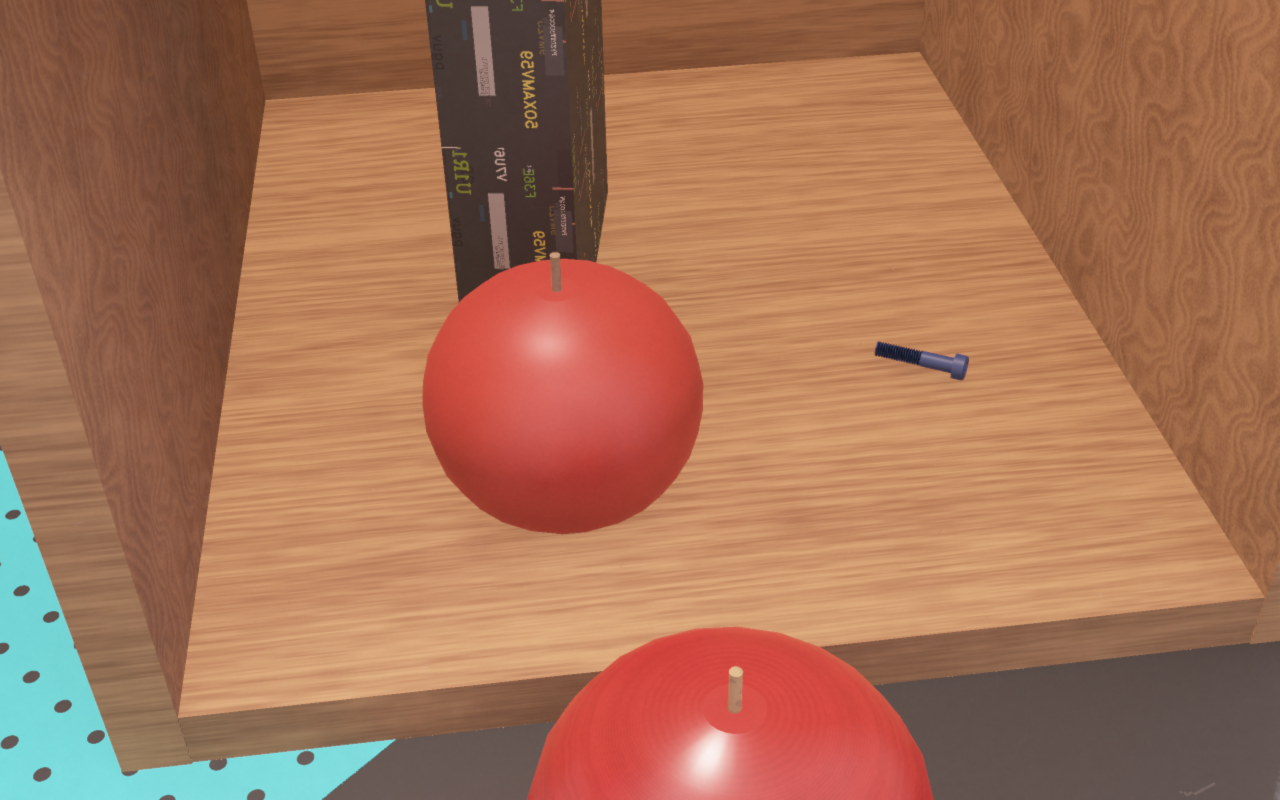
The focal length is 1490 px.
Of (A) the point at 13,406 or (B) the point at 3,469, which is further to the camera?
(B) the point at 3,469

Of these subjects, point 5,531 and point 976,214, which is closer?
point 5,531

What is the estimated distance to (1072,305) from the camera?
48.0 cm

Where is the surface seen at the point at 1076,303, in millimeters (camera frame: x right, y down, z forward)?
(141, -31, 481)

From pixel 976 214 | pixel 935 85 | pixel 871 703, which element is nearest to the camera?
pixel 871 703

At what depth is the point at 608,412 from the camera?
0.359 meters

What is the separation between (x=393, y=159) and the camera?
22.10 inches

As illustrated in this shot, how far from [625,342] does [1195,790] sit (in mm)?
172

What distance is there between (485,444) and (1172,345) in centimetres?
19.6

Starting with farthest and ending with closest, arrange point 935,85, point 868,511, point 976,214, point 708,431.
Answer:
point 935,85 → point 976,214 → point 708,431 → point 868,511

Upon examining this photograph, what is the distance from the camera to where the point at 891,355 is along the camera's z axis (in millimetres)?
454

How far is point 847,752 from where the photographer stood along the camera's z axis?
27.5cm

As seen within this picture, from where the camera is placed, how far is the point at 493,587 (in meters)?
0.385

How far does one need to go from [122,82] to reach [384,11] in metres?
0.240

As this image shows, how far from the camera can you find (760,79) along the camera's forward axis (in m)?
0.608

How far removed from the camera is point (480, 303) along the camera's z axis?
375mm

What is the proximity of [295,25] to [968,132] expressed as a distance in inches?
10.41

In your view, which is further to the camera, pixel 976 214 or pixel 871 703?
pixel 976 214

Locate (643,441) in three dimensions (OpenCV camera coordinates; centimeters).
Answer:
(0.1, 1.0, 36.5)

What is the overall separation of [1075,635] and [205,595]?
223 mm

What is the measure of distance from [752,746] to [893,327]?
0.226m

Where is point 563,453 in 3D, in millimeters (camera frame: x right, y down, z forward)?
(-18, 13, 359)

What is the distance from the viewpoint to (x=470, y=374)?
36.3 centimetres
